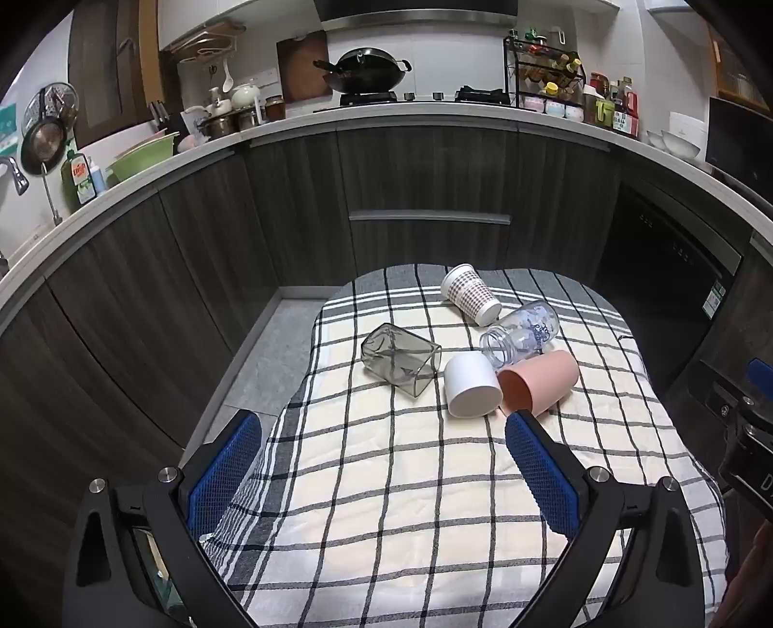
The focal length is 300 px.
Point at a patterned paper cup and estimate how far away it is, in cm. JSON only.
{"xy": [463, 286], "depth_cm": 47.4}
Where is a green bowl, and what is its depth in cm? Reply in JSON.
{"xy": [159, 149], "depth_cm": 74.0}
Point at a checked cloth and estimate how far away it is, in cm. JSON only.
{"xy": [379, 508], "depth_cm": 28.1}
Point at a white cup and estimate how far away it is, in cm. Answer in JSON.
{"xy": [473, 393], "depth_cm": 32.5}
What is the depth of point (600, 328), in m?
0.448
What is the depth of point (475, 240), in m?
1.033
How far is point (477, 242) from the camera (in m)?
1.035
